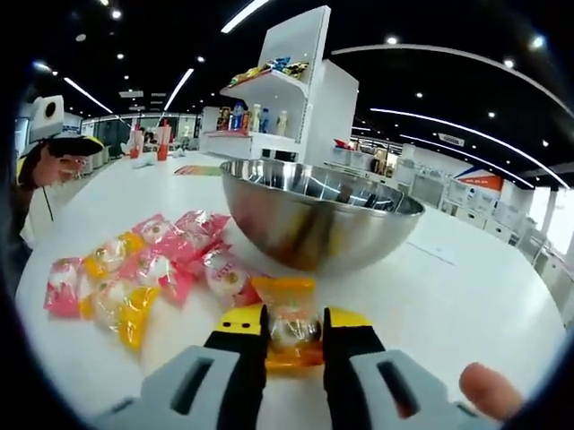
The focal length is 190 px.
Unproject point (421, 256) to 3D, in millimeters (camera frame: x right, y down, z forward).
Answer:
(198, 64, 244)

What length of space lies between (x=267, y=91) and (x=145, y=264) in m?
1.270

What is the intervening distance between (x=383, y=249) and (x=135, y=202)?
0.379 metres

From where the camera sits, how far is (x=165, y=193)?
321 mm

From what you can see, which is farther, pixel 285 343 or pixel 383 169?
pixel 383 169

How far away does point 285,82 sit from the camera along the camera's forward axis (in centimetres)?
87.1

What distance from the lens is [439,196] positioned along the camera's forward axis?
1.594 metres

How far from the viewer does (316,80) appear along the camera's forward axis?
38.22 inches

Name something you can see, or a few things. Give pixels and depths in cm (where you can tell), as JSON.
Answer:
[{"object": "white table", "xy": [466, 296]}, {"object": "steel bowl", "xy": [318, 215], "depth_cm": 9.6}, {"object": "orange pack", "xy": [289, 330], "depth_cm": 8.8}]

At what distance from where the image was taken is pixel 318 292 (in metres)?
0.155

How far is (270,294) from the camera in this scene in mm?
114

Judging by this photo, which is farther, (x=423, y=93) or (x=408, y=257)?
(x=423, y=93)

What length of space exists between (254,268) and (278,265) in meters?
0.024

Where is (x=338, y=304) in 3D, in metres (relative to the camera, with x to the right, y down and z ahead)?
(0.036, 0.074, 0.144)

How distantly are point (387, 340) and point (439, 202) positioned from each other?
212.4 cm

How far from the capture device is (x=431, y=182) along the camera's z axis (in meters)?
1.627

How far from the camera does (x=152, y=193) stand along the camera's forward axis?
313 mm

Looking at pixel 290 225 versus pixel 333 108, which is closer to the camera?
pixel 290 225
